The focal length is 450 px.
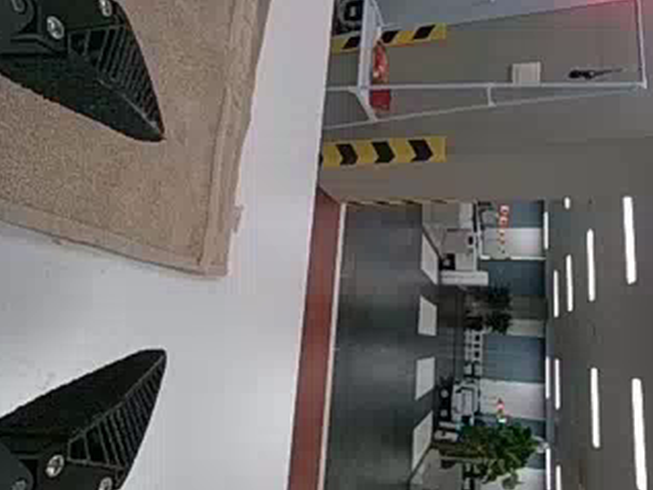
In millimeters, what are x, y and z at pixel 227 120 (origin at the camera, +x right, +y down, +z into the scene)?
(-84, -106, 381)

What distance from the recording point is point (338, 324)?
3247mm

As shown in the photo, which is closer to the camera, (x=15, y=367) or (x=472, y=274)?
(x=15, y=367)

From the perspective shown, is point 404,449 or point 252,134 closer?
point 252,134

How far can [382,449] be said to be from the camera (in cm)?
449.1

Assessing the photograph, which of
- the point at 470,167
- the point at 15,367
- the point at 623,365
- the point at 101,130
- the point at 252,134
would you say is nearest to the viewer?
the point at 15,367

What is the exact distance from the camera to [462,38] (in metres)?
2.191

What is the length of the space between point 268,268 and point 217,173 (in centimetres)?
14.0

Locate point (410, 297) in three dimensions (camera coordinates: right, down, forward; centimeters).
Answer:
(111.4, 69.2, 588.0)

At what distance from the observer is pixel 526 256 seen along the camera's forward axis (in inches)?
555.59

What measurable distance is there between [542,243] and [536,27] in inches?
503.91

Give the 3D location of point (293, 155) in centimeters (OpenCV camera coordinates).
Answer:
(-3.9, -10.5, 52.7)

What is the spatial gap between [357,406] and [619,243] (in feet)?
16.118

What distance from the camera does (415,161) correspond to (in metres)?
2.195

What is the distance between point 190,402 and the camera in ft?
1.178

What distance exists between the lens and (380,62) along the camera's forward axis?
2.051m

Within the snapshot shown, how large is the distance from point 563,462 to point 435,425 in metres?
3.996

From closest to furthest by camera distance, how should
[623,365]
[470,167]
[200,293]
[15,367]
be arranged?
[15,367], [200,293], [470,167], [623,365]

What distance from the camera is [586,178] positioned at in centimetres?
223.6

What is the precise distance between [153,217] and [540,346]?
15428 millimetres

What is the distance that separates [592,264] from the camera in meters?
7.576

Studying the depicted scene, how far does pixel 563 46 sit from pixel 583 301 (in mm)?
7675

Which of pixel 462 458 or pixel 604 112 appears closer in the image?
pixel 604 112
